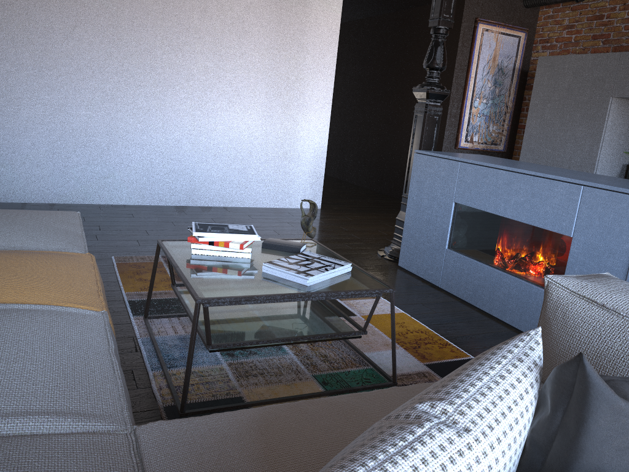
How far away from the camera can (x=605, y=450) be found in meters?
0.65

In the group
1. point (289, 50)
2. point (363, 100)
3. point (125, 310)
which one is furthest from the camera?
point (363, 100)

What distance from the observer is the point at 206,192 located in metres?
5.36

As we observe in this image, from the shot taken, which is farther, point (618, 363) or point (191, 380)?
point (191, 380)

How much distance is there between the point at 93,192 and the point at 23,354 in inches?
156

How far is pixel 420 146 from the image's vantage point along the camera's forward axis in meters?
3.96

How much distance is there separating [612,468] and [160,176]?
4.92m

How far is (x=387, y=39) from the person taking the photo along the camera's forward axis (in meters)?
7.45

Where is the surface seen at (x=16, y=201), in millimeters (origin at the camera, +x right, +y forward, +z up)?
(-2563, 4690, 329)

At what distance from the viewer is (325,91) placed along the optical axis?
18.4 ft

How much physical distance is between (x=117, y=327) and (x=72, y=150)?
289 cm

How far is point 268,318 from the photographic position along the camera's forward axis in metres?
2.21

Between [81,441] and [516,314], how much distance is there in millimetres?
2411

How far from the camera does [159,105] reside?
196 inches

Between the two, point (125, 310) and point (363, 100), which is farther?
point (363, 100)

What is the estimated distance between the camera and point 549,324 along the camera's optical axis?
1.49m

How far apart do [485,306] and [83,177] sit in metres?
3.63

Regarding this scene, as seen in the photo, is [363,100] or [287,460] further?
[363,100]

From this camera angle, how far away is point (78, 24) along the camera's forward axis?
4550 millimetres

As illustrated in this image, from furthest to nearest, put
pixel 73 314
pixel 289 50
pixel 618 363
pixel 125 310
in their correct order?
1. pixel 289 50
2. pixel 125 310
3. pixel 73 314
4. pixel 618 363

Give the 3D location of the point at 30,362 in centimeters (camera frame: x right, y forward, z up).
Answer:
(-65, 124, -28)

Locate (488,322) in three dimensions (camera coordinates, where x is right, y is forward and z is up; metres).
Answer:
(0.96, 3.00, -0.46)

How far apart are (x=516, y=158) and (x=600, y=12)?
1.82 m
